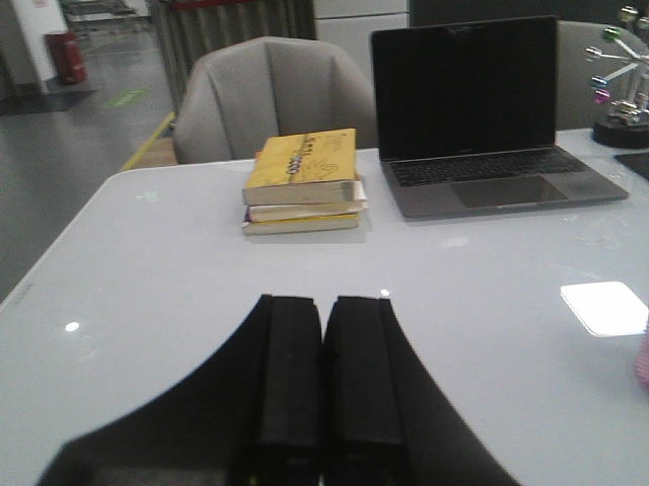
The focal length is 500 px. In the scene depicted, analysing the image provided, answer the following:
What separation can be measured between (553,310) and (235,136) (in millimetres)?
850

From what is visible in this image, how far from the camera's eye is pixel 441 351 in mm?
441

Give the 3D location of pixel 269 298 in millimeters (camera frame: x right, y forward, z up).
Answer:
(-13, 115, -18)

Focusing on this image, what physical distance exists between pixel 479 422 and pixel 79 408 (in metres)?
0.320

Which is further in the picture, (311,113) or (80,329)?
(311,113)

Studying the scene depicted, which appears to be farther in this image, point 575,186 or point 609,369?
point 575,186

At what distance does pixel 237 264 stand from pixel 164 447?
544 millimetres

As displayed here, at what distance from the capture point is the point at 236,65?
1.144 meters

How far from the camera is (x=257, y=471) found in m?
0.073

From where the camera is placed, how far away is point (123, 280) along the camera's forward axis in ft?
1.925

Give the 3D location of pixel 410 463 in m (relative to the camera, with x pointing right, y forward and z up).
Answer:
(0.011, 0.067, -0.032)

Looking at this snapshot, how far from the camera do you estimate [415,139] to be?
833 mm

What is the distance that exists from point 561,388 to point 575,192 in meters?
0.367

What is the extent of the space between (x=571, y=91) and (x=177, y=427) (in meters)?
1.205

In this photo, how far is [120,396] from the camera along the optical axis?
16.71 inches

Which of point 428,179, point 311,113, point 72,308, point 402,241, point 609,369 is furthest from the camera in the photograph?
point 311,113

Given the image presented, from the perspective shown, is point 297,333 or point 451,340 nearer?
point 297,333

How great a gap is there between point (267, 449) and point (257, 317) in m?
0.037

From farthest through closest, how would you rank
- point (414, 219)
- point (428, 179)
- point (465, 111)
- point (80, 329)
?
point (465, 111) > point (428, 179) > point (414, 219) > point (80, 329)

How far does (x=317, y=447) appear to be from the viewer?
0.072m

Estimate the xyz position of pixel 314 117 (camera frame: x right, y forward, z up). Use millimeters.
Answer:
(-25, 1186, 245)

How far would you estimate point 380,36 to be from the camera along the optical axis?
2.553 feet

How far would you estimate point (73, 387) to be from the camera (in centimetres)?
43.9
